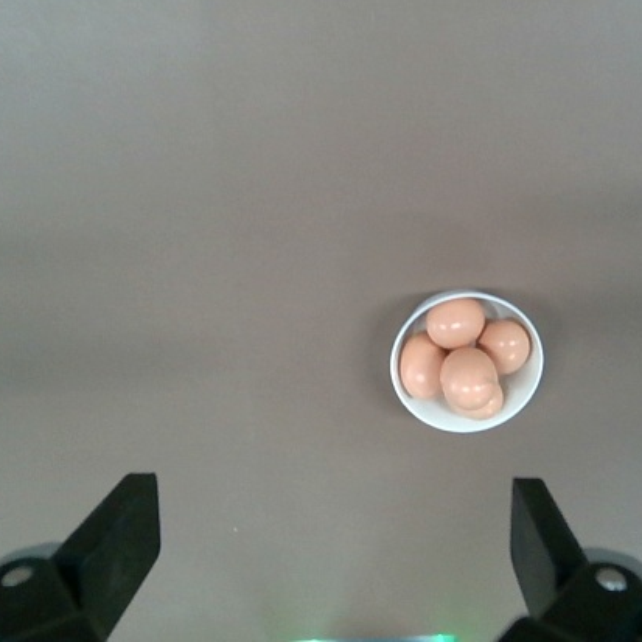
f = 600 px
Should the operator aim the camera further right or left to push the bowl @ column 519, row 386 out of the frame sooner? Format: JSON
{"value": "left"}
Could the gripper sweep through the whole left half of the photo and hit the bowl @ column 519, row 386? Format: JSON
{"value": "no"}
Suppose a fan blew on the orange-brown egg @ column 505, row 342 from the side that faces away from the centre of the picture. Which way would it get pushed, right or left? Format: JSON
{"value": "left"}
